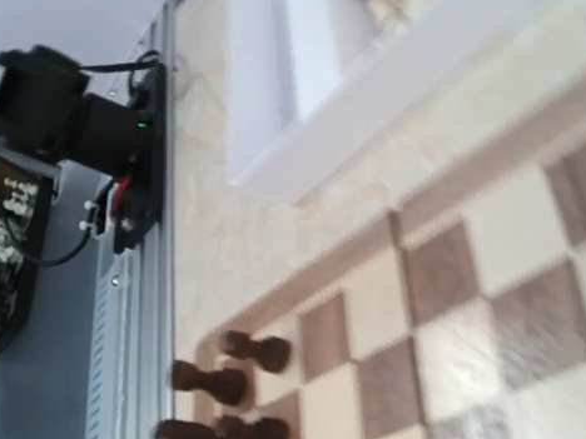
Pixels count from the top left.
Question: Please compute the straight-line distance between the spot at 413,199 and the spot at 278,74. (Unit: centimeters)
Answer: 18.7 cm

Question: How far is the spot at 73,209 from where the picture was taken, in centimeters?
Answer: 71.8 cm

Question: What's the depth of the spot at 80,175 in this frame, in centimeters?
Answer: 74.0 cm

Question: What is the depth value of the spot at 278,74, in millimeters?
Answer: 386 mm

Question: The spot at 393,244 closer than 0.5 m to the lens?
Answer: yes

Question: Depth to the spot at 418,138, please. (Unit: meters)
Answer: 0.273 m

